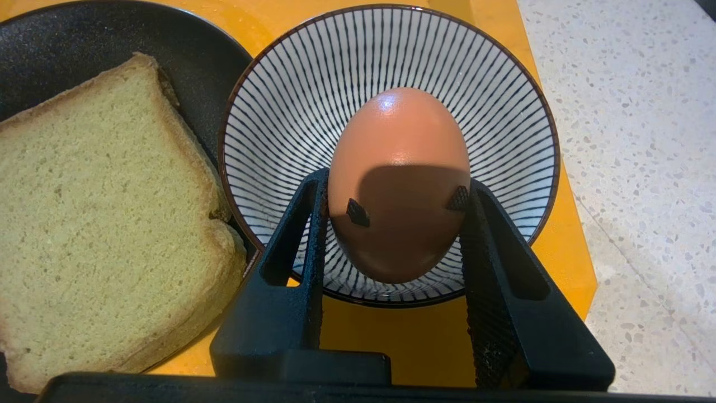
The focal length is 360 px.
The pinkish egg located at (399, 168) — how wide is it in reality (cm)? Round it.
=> ~4 centimeters
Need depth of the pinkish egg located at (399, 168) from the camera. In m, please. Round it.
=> ~0.09 meters
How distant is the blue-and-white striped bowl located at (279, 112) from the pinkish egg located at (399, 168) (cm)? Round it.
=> ~7 centimeters
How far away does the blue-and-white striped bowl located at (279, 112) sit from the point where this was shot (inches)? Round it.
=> ~6 inches
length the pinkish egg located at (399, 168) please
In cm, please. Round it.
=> ~6 centimeters
